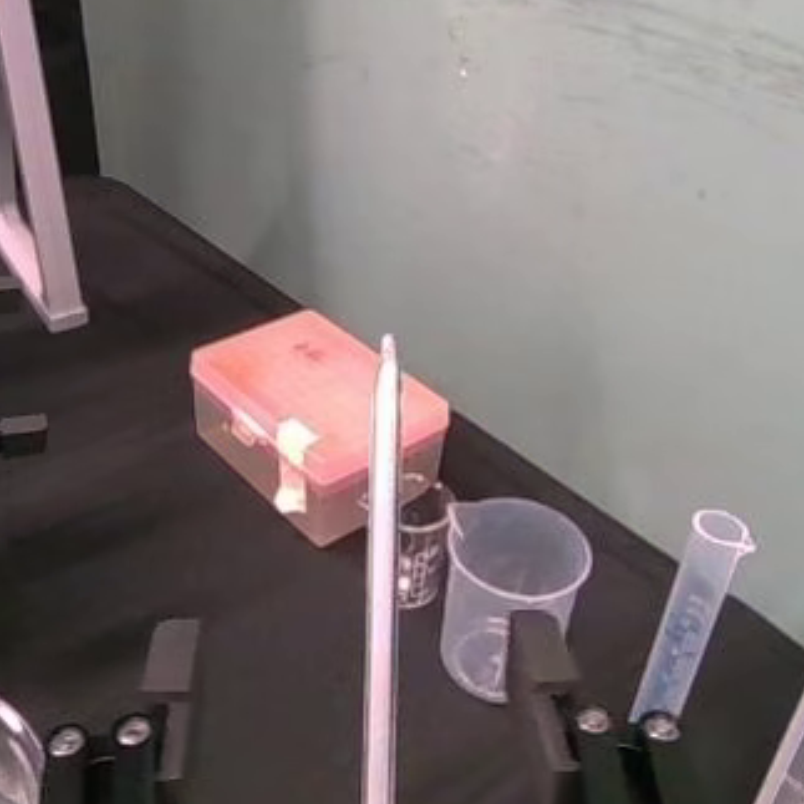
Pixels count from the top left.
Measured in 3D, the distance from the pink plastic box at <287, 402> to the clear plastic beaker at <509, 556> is 135 mm.
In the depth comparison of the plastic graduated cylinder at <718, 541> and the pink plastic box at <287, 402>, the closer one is the plastic graduated cylinder.
